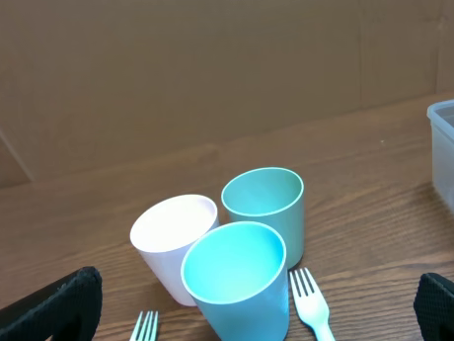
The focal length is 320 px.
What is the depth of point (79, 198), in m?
0.53
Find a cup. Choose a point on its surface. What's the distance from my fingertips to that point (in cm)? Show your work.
Where the fingertips would meet: at (258, 283), depth ≈ 9.5 cm
Cup: at (172, 224), depth ≈ 30.2 cm
Forward = object depth − fingertip depth = 30.2 − 9.5 = 20.7 cm
Right of the fingertips ≈ -8.3 cm
Down from the fingertips ≈ 1.8 cm
Straight-line distance = √(forward² + right² + down²) = √(20.7² + (-8.3)² + 1.8²) = 22.4 cm
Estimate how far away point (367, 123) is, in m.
0.56
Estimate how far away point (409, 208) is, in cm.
35.6
